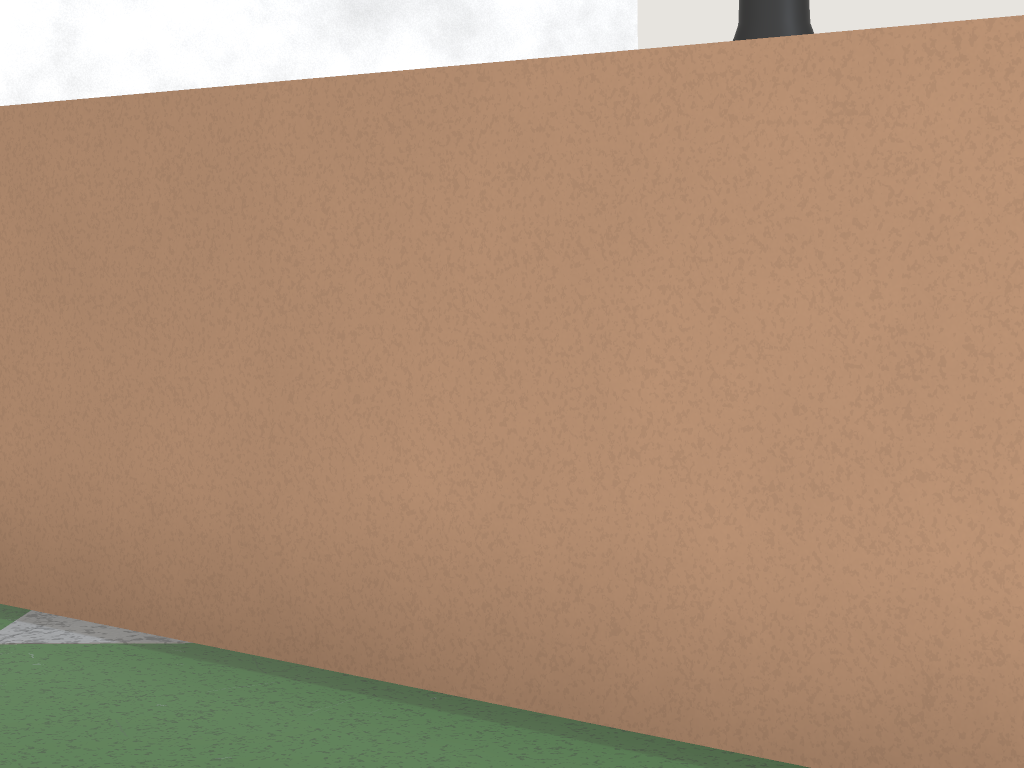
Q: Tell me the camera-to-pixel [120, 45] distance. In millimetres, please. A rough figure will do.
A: Around 1197 millimetres.
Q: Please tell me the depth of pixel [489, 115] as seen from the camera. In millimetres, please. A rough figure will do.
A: Around 426 millimetres.
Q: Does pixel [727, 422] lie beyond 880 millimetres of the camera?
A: No.
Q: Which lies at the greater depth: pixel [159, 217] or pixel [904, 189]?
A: Pixel [159, 217].
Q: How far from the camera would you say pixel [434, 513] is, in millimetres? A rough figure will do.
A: Around 443 millimetres.
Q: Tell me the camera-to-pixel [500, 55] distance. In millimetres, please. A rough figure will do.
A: Around 1289 millimetres.
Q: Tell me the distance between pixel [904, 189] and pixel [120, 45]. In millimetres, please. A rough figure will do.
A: Around 890 millimetres.
